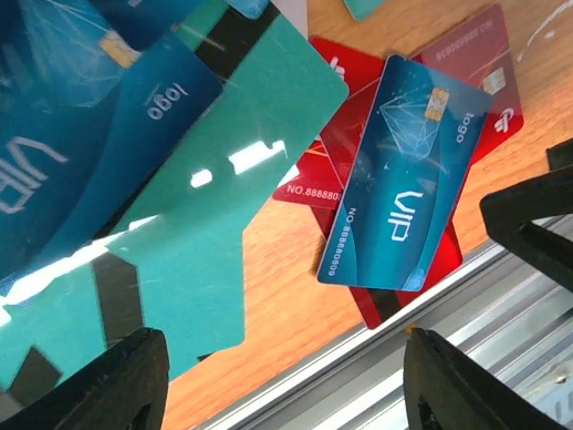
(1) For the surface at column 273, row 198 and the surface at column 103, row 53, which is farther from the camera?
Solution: The surface at column 273, row 198
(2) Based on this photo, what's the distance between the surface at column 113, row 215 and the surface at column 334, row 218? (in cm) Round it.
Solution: Around 7 cm
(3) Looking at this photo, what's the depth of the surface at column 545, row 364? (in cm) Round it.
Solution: Around 25 cm
